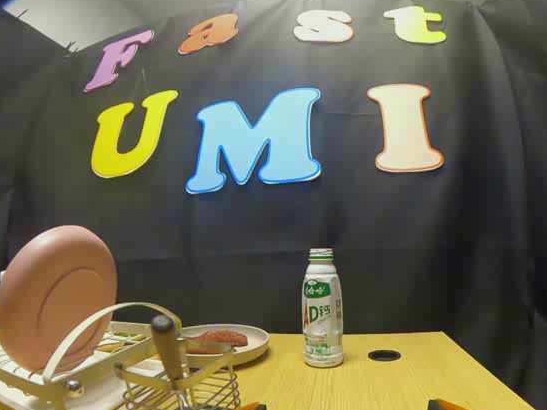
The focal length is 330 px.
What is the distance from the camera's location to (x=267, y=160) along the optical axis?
776 mm

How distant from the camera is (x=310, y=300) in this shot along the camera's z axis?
0.433 m

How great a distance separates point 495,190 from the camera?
2.066 feet

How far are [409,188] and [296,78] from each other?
45.6 cm

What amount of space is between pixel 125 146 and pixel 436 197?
0.874 meters

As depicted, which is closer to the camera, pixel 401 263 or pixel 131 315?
pixel 401 263

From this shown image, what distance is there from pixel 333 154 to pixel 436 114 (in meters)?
0.283

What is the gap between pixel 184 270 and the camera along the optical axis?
2.541 ft

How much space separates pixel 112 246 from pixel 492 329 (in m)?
1.006

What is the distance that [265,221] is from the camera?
0.742 m

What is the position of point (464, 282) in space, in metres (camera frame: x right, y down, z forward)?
(0.408, 0.179, 0.598)

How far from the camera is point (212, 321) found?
0.722m

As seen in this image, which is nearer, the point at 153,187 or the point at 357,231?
the point at 357,231

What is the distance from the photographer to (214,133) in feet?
2.776

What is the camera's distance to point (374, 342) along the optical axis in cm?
53.0

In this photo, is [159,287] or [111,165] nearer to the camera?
[159,287]

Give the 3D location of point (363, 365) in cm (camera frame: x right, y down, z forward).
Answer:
(12.3, 26.3, 40.5)

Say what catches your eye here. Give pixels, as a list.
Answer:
- spoon [169,350]
- small wire basket [183,400]
- white dish rack [33,370]
- pink plate [55,298]
